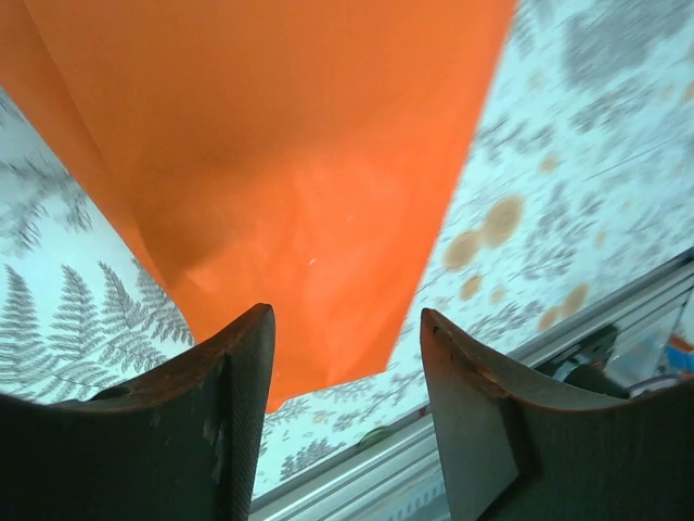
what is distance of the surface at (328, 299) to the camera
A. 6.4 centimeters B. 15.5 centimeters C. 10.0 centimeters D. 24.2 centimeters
D. 24.2 centimeters
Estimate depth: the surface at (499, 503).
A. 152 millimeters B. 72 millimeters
B. 72 millimeters
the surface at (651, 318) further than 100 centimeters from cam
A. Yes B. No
B. No
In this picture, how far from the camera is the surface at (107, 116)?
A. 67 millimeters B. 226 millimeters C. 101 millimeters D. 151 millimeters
D. 151 millimeters
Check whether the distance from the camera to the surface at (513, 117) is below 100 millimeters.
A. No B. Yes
A. No
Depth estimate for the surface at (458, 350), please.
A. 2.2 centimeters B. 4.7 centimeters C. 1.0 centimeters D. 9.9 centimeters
D. 9.9 centimeters
